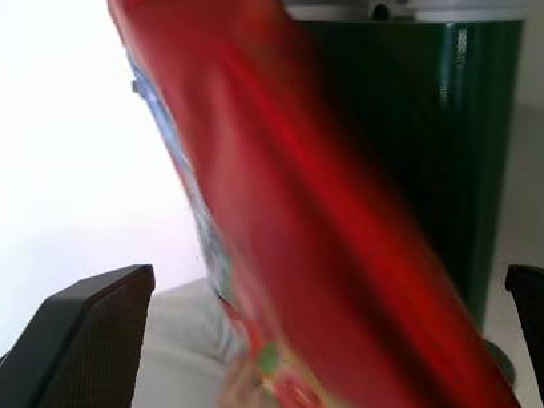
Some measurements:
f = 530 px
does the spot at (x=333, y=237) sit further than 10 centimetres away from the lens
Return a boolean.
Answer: False
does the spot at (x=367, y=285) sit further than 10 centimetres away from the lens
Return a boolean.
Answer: False
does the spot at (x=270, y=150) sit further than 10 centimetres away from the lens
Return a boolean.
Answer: False
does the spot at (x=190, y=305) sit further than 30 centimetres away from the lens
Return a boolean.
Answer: True
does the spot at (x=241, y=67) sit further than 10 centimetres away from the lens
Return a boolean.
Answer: False
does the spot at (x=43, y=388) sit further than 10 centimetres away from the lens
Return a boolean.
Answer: False
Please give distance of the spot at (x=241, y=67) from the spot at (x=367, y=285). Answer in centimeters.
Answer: Approx. 3.4 centimetres
